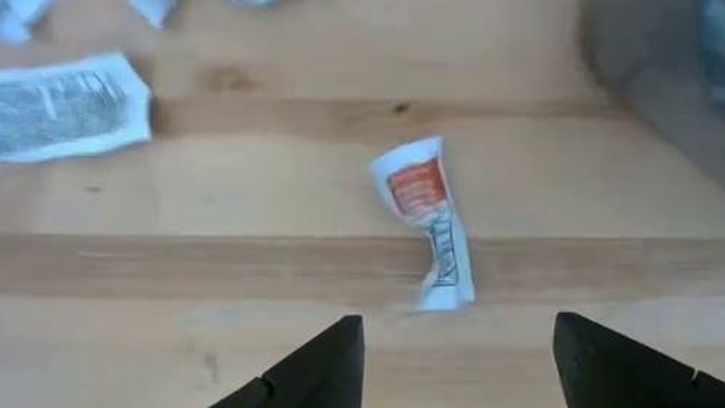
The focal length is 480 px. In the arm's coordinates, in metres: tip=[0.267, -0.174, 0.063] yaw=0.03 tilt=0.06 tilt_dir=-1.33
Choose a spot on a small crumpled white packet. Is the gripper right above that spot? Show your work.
Small crumpled white packet: pixel (423, 219)
Where the gripper would land: (438, 229)
Offset right in the image ≈ -0.006 m
Offset up in the image ≈ 0.004 m
Image right, in the arm's axes = (cos(yaw), sin(yaw)) = (cos(0.03), sin(0.03)) = (1.000, 0.030)
Image up, in the arm's axes = (-sin(yaw), cos(yaw)) = (-0.030, 1.000)
Move = offset right * image right + offset up * image up = -0.006 * (1.000, 0.030) + 0.004 * (-0.030, 1.000) = (-0.006, 0.004) m
New position = tip + move = (0.267, -0.174) + (-0.006, 0.004) = (0.261, -0.170) m
Length of the move = sqrt((-0.006)^2 + 0.004^2) = 0.007 m
Lined up (within 0.02 m)? 0.007 < 0.02, so yes
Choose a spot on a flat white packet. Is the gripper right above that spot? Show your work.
Flat white packet: pixel (52, 109)
Where the gripper would land: (438, 229)
Offset right in the image ≈ -0.127 m
Offset up in the image ≈ 0.043 m
Image right, in the arm's axes = (cos(yaw), sin(yaw)) = (cos(0.03), sin(0.03)) = (1.000, 0.030)
Image up, in the arm's axes = (-sin(yaw), cos(yaw)) = (-0.030, 1.000)
Move = offset right * image right + offset up * image up = -0.127 * (1.000, 0.030) + 0.043 * (-0.030, 1.000) = (-0.128, 0.039) m
New position = tip + move = (0.267, -0.174) + (-0.128, 0.039) = (0.139, -0.135) m
Length of the move = sqrt((-0.128)^2 + 0.039^2) = 0.134 m
Lined up (within 0.02 m)? 0.134 >= 0.02, so no
